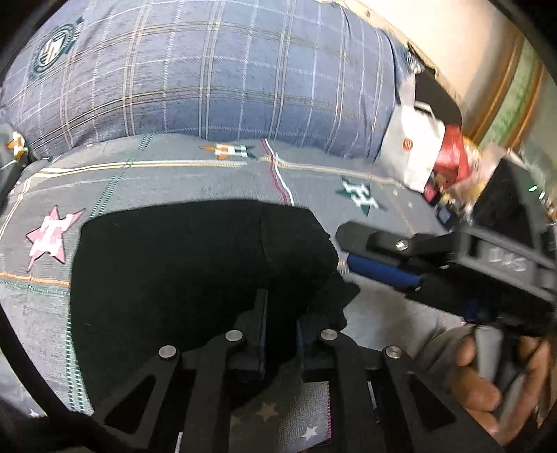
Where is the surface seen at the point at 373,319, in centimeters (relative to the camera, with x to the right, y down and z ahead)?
(10.4, 8.8, 20.5)

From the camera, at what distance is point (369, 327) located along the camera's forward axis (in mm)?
198

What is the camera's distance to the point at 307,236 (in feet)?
0.507

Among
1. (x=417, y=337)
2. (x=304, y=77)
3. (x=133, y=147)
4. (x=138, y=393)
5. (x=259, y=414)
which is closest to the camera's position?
(x=138, y=393)

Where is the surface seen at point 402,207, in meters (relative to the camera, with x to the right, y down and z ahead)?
(0.258, -0.062, 0.384)

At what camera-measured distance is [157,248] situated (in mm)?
119

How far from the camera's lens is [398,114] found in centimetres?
46.5

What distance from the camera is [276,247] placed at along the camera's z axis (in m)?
0.140

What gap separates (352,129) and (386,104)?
16.4 centimetres

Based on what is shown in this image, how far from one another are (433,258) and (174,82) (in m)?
0.456

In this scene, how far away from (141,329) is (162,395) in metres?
0.067

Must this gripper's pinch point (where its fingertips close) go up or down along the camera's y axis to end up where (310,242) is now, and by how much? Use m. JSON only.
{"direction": "up", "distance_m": 0.032}

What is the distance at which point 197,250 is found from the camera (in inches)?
5.01

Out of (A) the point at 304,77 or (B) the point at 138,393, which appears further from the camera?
(A) the point at 304,77

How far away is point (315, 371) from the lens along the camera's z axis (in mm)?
65

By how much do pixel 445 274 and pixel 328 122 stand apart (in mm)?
477

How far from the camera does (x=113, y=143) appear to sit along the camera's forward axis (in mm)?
268

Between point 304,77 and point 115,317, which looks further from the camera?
point 304,77

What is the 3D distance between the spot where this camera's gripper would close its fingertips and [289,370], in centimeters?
8.1

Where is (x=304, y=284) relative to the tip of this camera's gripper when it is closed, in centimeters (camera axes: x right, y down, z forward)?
(1.8, -0.5, 0.6)

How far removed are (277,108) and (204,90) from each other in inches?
6.37

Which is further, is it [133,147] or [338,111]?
[338,111]

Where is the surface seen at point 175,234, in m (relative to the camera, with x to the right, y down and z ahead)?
(-0.067, -0.002, 0.129)

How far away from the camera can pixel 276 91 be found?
374 mm

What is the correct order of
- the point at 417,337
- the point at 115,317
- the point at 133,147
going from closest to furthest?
1. the point at 115,317
2. the point at 417,337
3. the point at 133,147

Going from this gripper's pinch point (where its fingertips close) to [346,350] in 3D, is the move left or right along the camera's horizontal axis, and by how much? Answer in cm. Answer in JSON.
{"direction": "right", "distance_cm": 2.5}

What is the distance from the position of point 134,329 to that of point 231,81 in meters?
0.433
